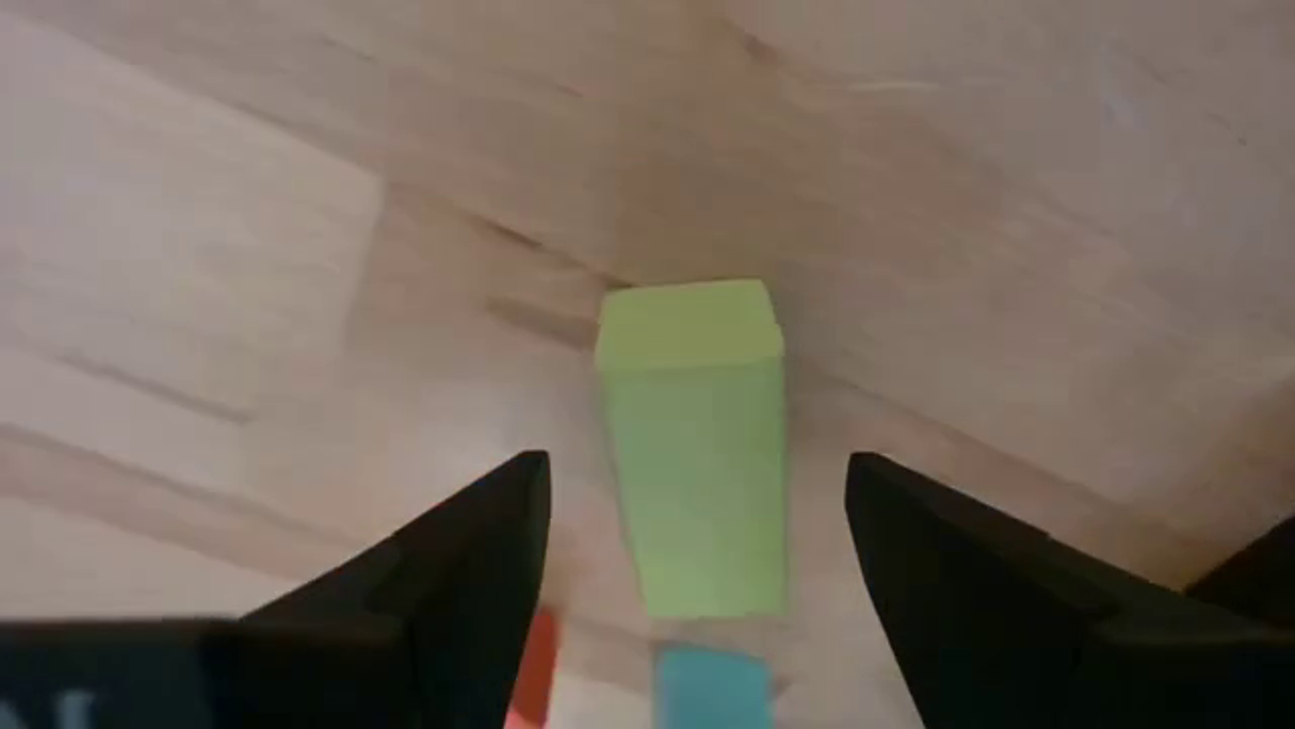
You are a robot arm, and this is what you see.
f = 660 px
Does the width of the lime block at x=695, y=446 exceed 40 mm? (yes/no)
no
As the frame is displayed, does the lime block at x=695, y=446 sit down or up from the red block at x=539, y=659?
up
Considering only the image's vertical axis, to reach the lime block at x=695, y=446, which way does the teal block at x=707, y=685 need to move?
up
